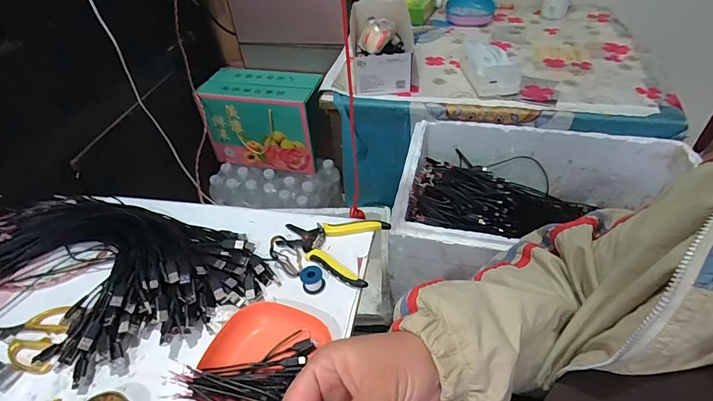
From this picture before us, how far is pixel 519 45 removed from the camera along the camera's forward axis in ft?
3.326

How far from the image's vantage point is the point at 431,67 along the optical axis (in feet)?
3.088

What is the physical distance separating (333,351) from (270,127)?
88.1cm

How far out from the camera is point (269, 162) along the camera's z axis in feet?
3.829

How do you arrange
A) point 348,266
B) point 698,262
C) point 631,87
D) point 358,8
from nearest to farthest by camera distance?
point 698,262 → point 348,266 → point 631,87 → point 358,8

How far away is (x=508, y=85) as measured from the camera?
821 millimetres

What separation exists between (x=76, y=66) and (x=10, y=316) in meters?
0.442

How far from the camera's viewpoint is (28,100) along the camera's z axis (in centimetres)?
66.8

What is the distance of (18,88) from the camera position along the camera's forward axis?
653mm

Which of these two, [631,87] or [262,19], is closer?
[631,87]

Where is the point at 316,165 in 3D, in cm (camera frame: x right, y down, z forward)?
(-12.3, -10.6, 121.9)

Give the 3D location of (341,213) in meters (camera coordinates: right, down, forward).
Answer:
(-0.039, 0.035, 1.054)

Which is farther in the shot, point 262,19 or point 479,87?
point 262,19

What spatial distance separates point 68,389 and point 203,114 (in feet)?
2.524

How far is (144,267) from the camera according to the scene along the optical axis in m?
0.528

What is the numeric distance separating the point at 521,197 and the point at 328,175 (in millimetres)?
613

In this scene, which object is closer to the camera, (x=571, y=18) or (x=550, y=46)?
(x=550, y=46)

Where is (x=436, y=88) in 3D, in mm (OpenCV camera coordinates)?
(174, -245, 881)

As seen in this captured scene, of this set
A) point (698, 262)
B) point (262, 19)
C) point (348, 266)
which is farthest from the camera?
point (262, 19)

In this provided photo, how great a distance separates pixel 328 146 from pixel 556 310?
3.081ft

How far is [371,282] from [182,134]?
631 mm

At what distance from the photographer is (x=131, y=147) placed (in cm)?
88.0

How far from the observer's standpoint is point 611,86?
2.743 ft
